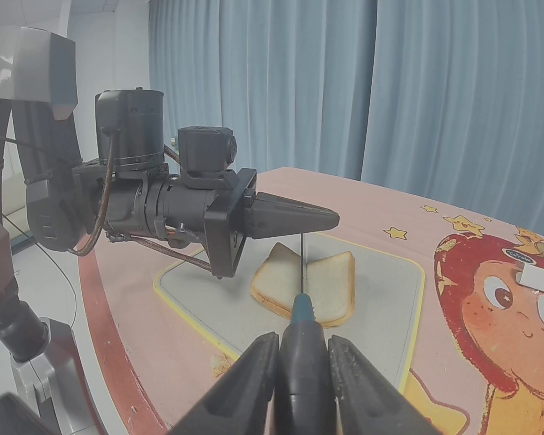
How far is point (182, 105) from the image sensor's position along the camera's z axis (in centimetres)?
209.0

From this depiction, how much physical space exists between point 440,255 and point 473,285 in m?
0.06

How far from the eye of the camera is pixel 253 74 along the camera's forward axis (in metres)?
1.31

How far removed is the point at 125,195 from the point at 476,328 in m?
0.33

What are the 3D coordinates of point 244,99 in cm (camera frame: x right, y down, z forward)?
(-21.3, -84.4, 144.5)

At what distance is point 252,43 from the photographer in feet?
3.97

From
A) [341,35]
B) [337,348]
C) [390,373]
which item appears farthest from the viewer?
[341,35]

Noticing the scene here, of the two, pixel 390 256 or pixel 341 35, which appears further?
pixel 341 35

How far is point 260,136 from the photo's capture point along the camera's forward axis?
1.46 metres

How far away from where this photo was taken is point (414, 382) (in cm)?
10.4

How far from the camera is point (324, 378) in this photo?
6.4 cm

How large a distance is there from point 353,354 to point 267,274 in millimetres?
132

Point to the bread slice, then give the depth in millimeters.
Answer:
(335, 287), 169 millimeters

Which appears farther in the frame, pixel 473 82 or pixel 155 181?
pixel 473 82

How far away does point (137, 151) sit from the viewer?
0.15m

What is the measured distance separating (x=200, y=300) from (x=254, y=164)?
1478 mm

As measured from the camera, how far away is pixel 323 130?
107.9 cm

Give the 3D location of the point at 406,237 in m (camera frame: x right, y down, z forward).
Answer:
(0.196, 0.029, 0.275)
